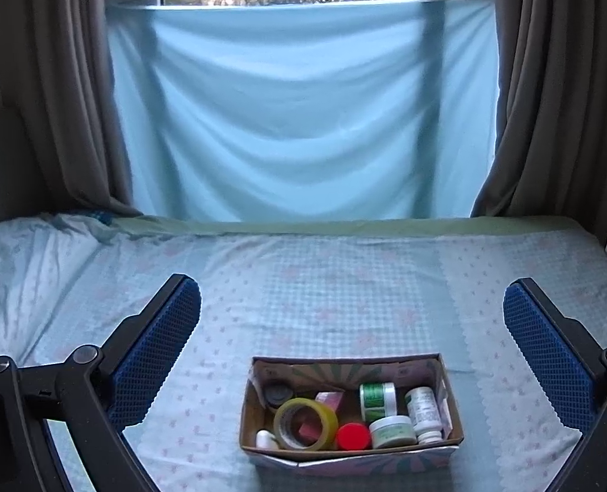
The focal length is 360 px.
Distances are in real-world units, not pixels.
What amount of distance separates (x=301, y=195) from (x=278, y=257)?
37.8cm

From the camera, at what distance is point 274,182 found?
1240 millimetres

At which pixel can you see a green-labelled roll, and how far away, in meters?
[377,397], 0.545 meters

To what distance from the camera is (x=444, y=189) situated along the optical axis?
118.7 cm

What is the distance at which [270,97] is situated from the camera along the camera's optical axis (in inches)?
41.81

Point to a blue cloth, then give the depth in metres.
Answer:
[304, 111], 1.078 metres

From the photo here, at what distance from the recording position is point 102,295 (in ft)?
2.809

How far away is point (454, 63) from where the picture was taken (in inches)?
36.28

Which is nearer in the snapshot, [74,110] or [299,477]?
[299,477]

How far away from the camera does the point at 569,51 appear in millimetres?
651

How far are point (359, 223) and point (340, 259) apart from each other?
0.562ft

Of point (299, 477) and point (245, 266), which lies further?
point (245, 266)

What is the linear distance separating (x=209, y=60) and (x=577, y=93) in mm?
1118

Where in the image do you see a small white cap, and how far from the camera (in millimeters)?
(267, 438), 519 millimeters

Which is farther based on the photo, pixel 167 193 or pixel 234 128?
pixel 167 193

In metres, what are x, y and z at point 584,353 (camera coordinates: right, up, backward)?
(0.069, -0.032, -0.069)

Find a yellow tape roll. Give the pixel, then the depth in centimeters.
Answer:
[305, 423], 54.7 centimeters

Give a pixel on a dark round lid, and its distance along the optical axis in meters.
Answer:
(276, 394), 0.586 meters

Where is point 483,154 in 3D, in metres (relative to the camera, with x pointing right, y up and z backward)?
(0.607, 0.297, -1.084)

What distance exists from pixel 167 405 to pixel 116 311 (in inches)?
12.29

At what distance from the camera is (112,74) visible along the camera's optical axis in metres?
1.002

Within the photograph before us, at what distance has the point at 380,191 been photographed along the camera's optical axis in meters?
1.213

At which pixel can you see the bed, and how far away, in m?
[354, 281], 0.852 m
